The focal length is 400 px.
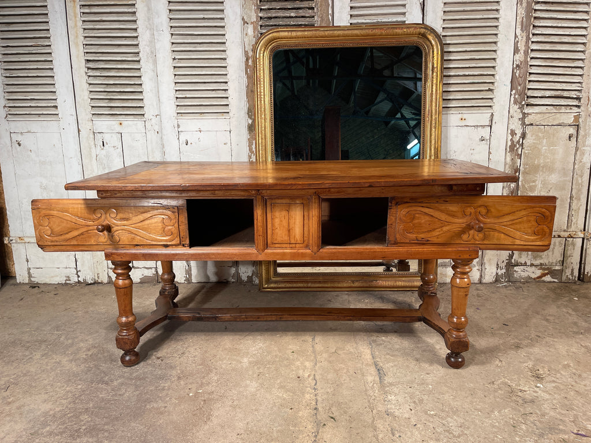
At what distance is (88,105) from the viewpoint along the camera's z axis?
3.18m

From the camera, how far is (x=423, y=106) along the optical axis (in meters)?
3.02

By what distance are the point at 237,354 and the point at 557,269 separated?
2753 millimetres

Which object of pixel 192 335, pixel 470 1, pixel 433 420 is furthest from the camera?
pixel 470 1

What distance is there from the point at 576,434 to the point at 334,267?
1861 millimetres

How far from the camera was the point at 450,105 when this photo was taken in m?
3.12

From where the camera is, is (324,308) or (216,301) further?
(216,301)

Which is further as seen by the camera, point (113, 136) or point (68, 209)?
point (113, 136)

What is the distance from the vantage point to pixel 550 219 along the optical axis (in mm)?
1816

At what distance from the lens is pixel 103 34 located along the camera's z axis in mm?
3064

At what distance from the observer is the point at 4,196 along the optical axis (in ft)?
11.1

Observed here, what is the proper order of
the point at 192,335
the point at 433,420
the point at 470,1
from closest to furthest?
the point at 433,420 < the point at 192,335 < the point at 470,1

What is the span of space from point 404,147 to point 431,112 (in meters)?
0.33

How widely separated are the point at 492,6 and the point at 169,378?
3358 millimetres

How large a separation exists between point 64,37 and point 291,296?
8.77 feet

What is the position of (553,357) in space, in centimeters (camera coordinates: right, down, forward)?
(143, 76, 221)

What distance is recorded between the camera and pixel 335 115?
2967 mm

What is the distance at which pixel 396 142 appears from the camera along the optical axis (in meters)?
3.00

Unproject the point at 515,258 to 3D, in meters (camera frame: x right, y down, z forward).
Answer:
(1.84, 0.31, 3.33)

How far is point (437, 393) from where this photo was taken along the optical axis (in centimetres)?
190

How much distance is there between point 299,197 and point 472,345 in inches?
55.4

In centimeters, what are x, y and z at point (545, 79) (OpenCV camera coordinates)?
(193, -110, 308)

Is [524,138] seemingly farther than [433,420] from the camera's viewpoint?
Yes
